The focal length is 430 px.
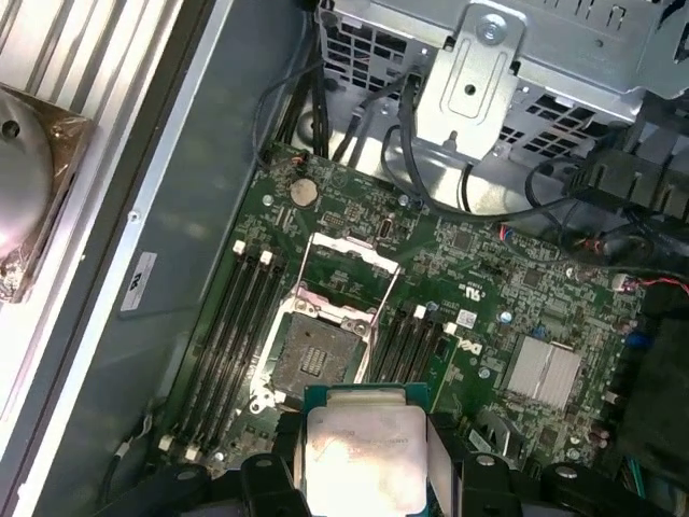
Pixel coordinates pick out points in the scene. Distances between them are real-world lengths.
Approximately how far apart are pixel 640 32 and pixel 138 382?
356 mm

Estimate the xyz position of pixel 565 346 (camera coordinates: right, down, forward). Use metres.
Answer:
(0.161, 0.060, 0.306)

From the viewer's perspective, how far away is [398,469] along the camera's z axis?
0.15 meters

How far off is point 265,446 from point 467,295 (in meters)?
0.18

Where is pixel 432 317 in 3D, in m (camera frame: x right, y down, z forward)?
(0.063, 0.037, 0.297)

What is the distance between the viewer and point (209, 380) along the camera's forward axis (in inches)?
12.27

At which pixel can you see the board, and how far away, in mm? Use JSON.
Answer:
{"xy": [506, 269], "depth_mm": 316}

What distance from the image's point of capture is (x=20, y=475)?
0.17m

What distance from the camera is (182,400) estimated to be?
310 mm

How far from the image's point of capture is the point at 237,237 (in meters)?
0.32

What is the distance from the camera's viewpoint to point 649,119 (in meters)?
0.24

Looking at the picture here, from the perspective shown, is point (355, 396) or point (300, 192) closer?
point (355, 396)

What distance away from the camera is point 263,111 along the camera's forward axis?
0.29 metres

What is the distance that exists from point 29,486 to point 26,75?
0.32 metres

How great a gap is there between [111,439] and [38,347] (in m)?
0.14

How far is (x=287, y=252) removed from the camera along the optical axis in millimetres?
317

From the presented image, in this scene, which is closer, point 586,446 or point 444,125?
point 444,125
